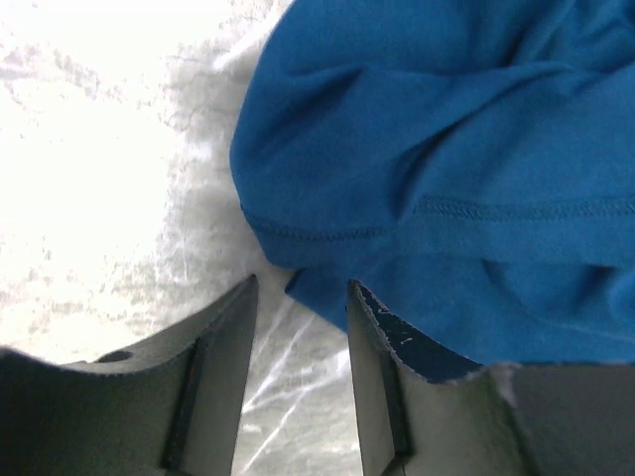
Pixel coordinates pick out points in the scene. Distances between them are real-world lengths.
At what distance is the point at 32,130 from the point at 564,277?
18.4 cm

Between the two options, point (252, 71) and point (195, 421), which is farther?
point (252, 71)

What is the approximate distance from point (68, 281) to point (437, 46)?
0.478 ft

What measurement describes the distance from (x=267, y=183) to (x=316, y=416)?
12.7 cm

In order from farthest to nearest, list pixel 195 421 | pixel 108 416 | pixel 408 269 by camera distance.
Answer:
pixel 408 269 > pixel 195 421 > pixel 108 416

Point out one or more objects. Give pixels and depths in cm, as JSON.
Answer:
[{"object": "table", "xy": [89, 160], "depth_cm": 12.3}]

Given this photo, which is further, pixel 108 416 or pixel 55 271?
pixel 55 271

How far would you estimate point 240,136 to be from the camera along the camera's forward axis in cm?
11.2

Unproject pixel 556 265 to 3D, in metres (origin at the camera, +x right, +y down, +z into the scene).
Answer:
(0.086, 0.009, 0.139)

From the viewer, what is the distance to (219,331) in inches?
3.72

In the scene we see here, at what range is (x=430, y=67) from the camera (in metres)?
0.12

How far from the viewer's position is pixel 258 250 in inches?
5.81

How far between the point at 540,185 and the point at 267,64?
0.09 m

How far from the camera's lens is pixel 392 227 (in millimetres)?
131

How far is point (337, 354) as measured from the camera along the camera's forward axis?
0.18m

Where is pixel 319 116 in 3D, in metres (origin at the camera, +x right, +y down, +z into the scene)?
(0.001, -0.035, 0.111)

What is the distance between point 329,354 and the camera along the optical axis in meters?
0.17

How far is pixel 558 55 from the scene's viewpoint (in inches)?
4.64
